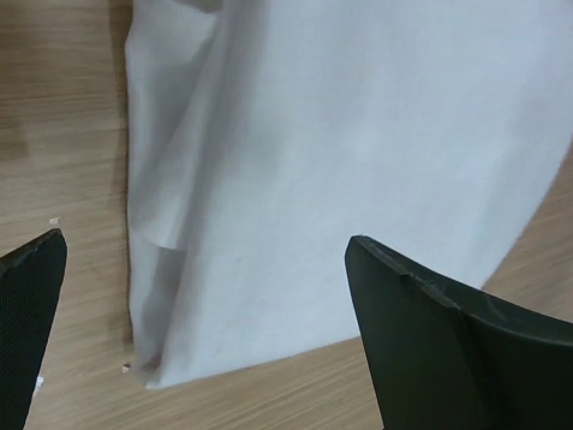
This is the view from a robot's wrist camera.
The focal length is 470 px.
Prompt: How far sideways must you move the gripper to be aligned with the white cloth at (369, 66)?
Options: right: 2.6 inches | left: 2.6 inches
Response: right: 2.6 inches

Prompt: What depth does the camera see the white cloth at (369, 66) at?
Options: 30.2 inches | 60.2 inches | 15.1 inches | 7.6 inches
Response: 7.6 inches

